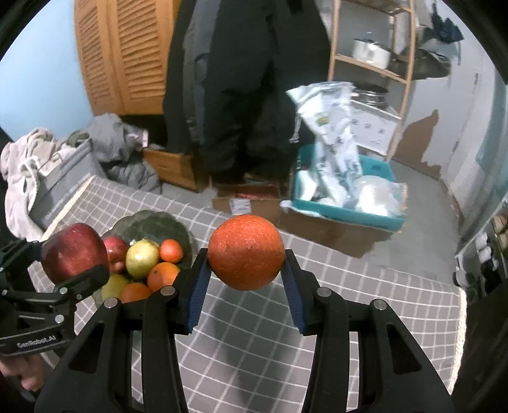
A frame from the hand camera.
Trimming one side off the image so that the yellow-green apple at column 142, row 258 is cut out, which side goes, the right or left? Left
If this picture were rotated 180 degrees, would the yellow-green apple at column 142, row 258 end up to the right or left of the orange at column 246, row 252? Right
For a viewer looking at a mirror reflection of this photo, which item sits on the right-hand side, the orange at column 246, row 252 or the smaller red apple at column 114, row 249? The smaller red apple
To get the smaller red apple at column 114, row 249 sharp after focusing on the orange at column 246, row 252, would the focus have to move closer in? No
